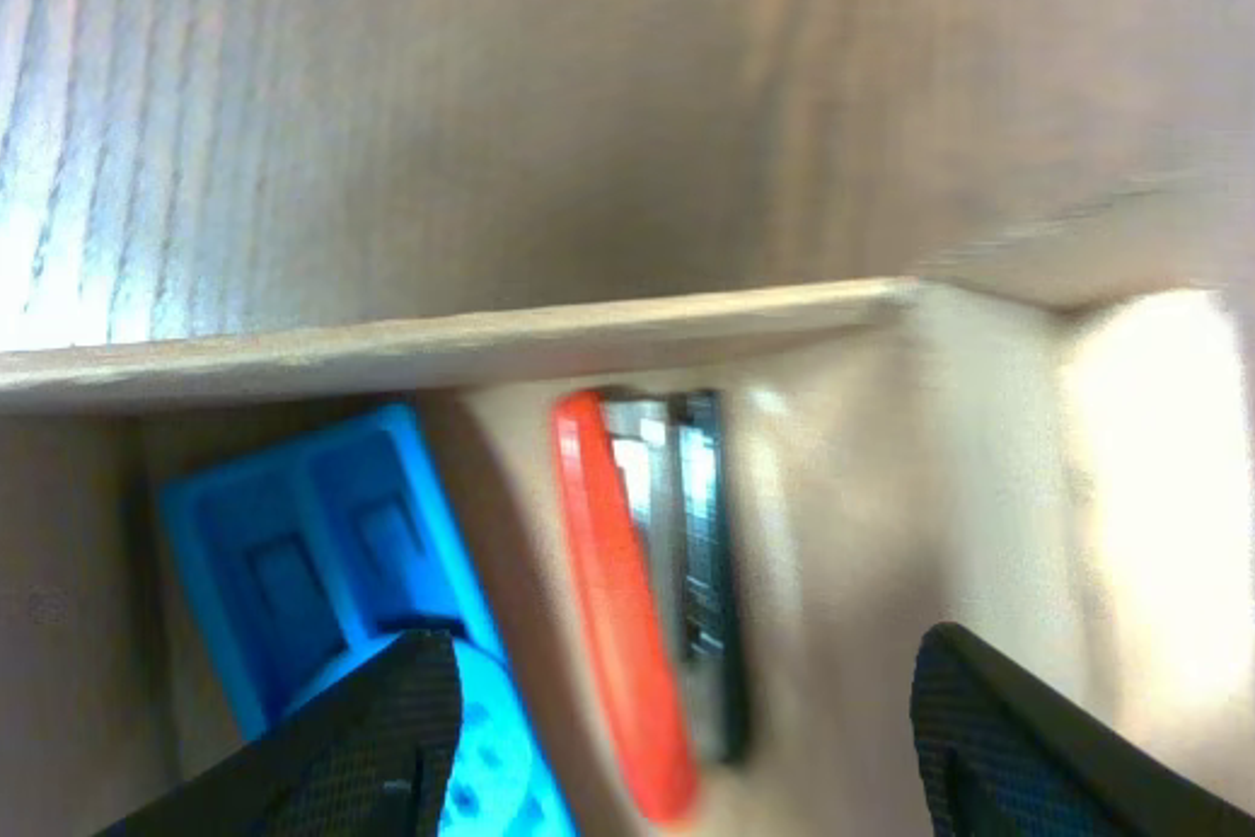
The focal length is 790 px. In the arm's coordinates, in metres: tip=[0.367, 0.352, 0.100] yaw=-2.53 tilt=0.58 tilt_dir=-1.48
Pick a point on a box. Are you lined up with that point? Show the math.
Box: at (1028, 354)
Going straight down, the gripper lands at: (547, 565)
Error right in the picture ≈ 0.130 m
Error up in the picture ≈ 0.057 m
Picture right, in the arm's axes = (cos(yaw), sin(yaw)) = (cos(-2.53), sin(-2.53)) = (-0.819, -0.574)
Picture up, in the arm's axes = (-sin(yaw), cos(yaw)) = (0.574, -0.819)
Move = error right · picture right + error up · picture up = 0.130 · (-0.819, -0.574) + 0.057 · (0.574, -0.819) = (-0.074, -0.121) m
Goal = tip + move = (0.367, 0.352) + (-0.074, -0.121) = (0.293, 0.231) m
Length of the move = √((-0.074)² + (-0.121)²) = 0.142 m
Lined up (within 0.02 m)? 0.142 ≥ 0.02, so no
